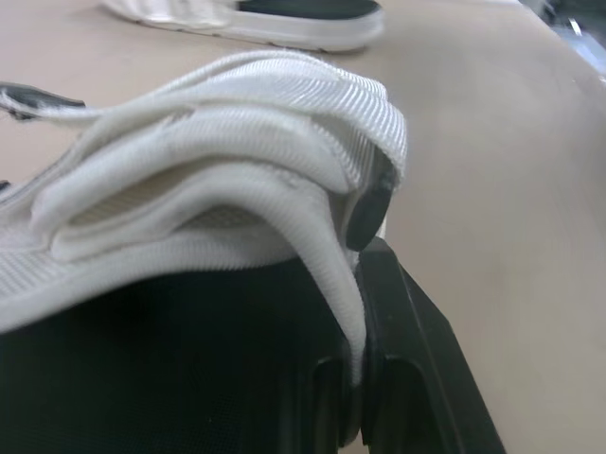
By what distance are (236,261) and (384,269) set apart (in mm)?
28

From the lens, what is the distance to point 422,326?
0.200ft

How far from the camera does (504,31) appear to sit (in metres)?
0.411

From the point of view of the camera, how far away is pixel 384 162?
0.061 meters

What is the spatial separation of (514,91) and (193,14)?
0.888 feet

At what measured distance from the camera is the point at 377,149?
6.1 cm

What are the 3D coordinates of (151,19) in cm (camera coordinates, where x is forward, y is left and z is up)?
(32.6, 13.6, 18.3)

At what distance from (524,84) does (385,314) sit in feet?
1.027

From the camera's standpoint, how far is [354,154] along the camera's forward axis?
0.060 meters

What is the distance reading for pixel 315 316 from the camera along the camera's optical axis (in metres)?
0.059

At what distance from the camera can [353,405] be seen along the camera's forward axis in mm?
62

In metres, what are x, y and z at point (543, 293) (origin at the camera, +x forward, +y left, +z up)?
(0.140, -0.090, -0.026)

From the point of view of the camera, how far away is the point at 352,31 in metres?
0.296

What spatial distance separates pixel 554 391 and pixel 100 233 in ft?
0.427

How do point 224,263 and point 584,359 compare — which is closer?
point 224,263

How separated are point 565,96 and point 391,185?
0.303m

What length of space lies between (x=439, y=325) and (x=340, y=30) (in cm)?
29.1

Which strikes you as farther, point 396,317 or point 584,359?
point 584,359

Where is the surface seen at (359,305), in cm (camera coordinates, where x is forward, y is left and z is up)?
(6.0, -0.9, -1.3)

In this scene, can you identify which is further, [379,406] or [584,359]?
[584,359]

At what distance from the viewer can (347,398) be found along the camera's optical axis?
61mm
